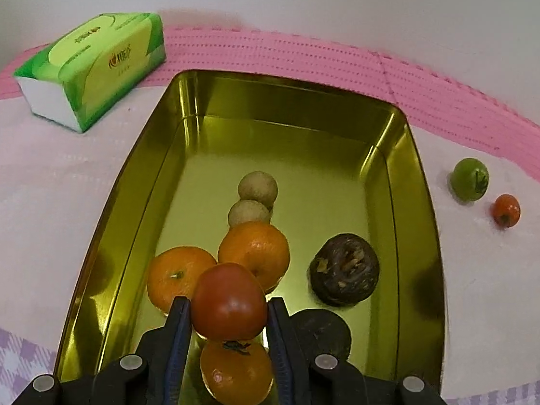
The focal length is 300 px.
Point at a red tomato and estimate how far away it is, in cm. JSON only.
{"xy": [227, 301], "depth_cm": 10.5}
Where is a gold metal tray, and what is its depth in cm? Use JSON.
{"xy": [339, 153], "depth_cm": 22.4}
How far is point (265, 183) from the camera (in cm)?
18.3
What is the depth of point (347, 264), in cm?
15.3
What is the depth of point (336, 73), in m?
0.28
